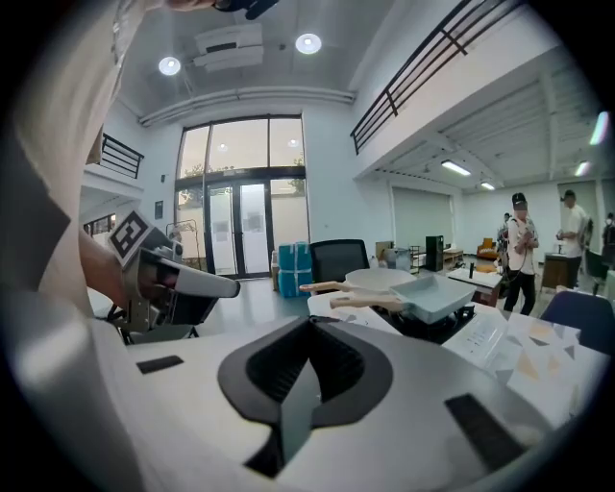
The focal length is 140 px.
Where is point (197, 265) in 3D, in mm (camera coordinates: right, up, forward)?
(-2844, -591, 3164)

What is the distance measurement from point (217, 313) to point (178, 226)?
111.22 inches

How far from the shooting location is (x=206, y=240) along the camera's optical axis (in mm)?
3206

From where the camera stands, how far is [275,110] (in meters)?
3.072

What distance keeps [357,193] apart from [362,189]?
18.2cm

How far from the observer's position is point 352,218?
346.7 centimetres

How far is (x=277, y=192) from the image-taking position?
3.460 metres

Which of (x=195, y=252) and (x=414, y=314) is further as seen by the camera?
(x=195, y=252)

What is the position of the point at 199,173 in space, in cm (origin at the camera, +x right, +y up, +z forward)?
(-285.6, 181.7, 305.6)

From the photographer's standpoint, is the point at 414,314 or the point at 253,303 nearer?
the point at 414,314

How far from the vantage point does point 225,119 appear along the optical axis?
2996mm

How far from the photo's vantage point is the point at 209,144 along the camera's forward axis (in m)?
3.040

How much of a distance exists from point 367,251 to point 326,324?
3807 millimetres

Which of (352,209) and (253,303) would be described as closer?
(253,303)

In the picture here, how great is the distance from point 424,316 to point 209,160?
464.3 cm

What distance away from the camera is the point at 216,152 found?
3.087 m

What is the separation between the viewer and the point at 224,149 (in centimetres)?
311.5

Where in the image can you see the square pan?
(437, 296)
